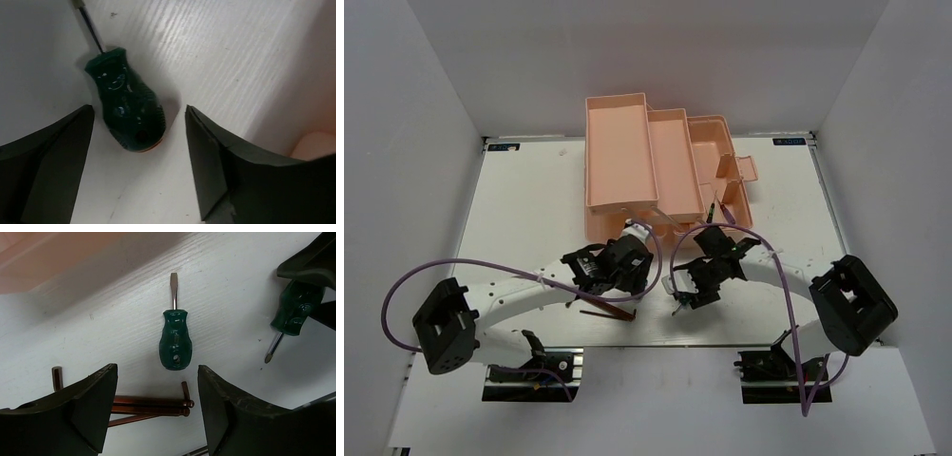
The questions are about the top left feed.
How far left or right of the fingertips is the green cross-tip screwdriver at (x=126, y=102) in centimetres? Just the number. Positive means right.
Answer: -0.5
